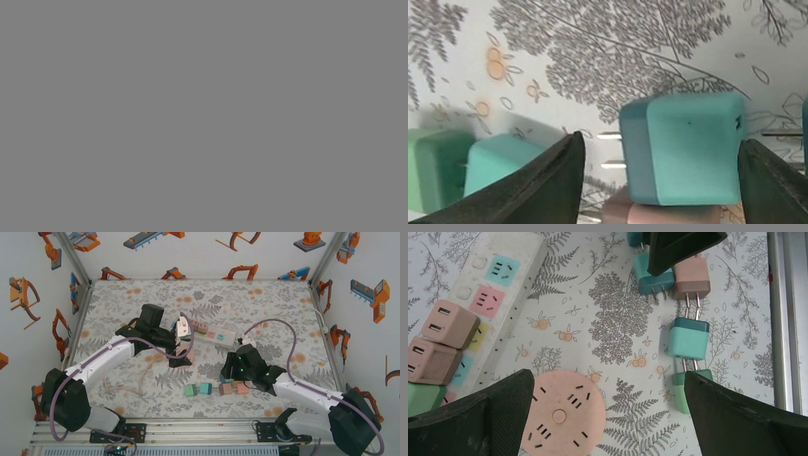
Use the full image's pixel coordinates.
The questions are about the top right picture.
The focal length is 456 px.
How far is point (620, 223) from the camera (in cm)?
18.5
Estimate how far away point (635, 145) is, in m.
0.176
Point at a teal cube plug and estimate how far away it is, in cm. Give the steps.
Location: (691, 143)
Opposite edges: (681, 94), (685, 206)
Span in pixels = sqrt((685 - 681)^2 + (206 - 94)^2) = 112 px
Real span: about 4.2 cm
Distance from the camera = focal length * real span / span in pixels = 456 * 4.2 / 112 = 17.1 cm
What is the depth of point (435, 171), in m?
0.226
